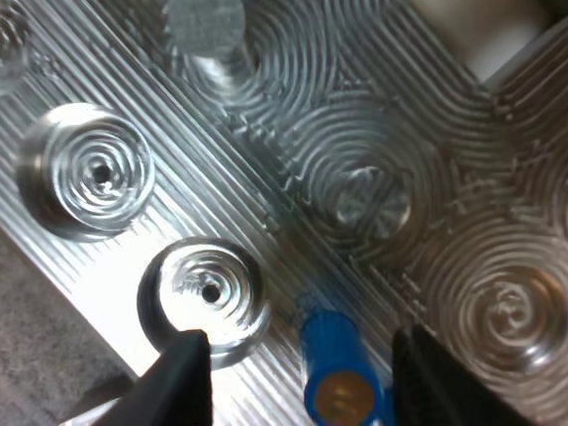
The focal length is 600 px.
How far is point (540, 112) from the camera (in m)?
0.17
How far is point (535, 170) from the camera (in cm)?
17.6
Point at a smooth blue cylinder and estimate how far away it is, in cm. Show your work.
Pixel: (333, 349)
Endpoints: (307, 370), (370, 366)
Size in pixels = sqrt((370 - 307)**2 + (370 - 366)**2) = 63 px
Real size ~ 1.5 cm
Depth = focal length * real size / size in pixels = 600 * 1.5 / 63 = 14.3 cm
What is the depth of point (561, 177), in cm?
17.6
